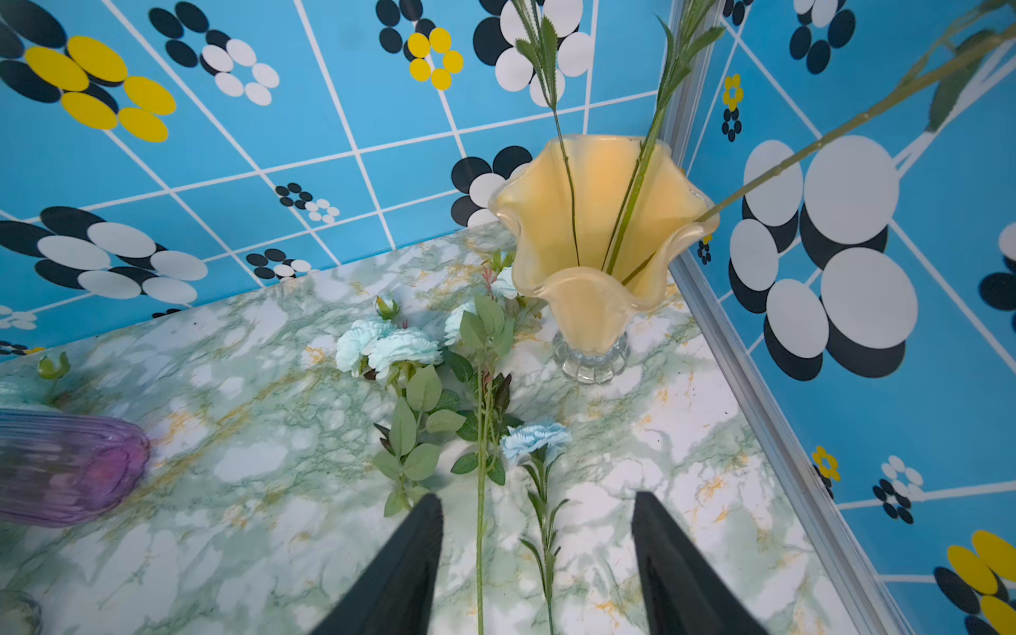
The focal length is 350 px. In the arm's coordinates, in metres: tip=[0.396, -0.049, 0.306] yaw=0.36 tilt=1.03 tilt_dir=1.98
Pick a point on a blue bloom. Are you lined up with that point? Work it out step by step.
Blue bloom: at (537, 435)
Spot straight below the gripper: (554, 539)
Error right in the image ~ -0.012 m
Error up in the image ~ 0.077 m
Image right, in the arm's axes = (cos(yaw), sin(yaw)) = (cos(0.36), sin(0.36)) = (0.936, 0.352)
Image up, in the arm's axes = (-sin(yaw), cos(yaw)) = (-0.352, 0.936)
Move = error right * image right + error up * image up = -0.012 * (0.936, 0.352) + 0.077 * (-0.352, 0.936) = (-0.038, 0.068) m
Target = tip + move = (0.396, -0.049) + (-0.038, 0.068) = (0.358, 0.019) m
Distance to move = sqrt((-0.038)**2 + 0.068**2) = 0.078 m
Lined up (within 0.02 m)? 0.078 >= 0.02, so no
